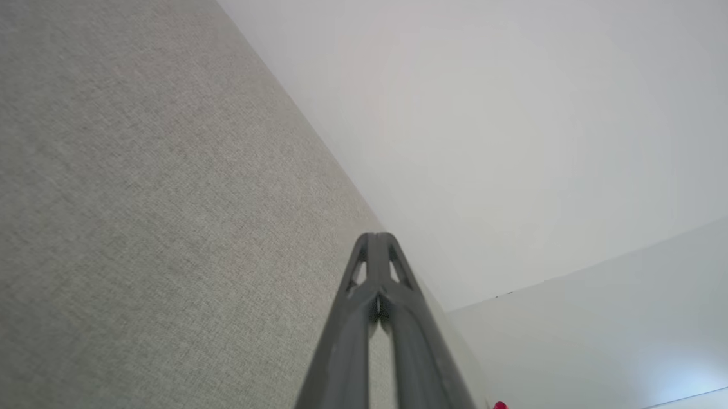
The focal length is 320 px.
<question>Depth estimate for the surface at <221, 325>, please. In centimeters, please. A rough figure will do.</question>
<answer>19 centimeters.</answer>
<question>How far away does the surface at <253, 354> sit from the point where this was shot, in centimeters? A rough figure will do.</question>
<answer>20 centimeters.</answer>
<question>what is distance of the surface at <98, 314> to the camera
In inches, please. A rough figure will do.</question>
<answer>6 inches.</answer>
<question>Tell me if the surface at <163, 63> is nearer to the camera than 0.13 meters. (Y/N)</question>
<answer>N.</answer>
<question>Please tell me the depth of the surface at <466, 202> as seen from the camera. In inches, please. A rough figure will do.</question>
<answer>27 inches.</answer>
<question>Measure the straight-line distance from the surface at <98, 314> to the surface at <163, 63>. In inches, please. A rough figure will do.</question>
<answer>7 inches.</answer>
